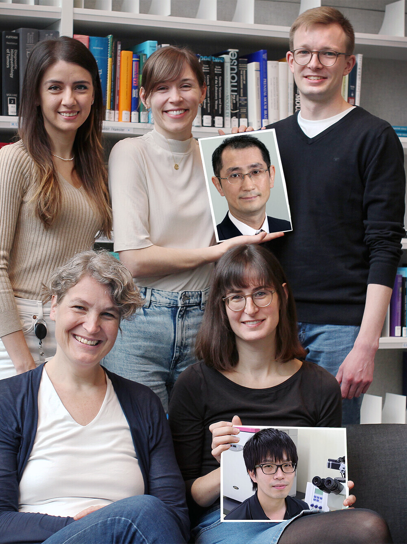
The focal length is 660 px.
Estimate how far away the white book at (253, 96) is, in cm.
273.4
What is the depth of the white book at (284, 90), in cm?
276.2
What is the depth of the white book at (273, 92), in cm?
274.6
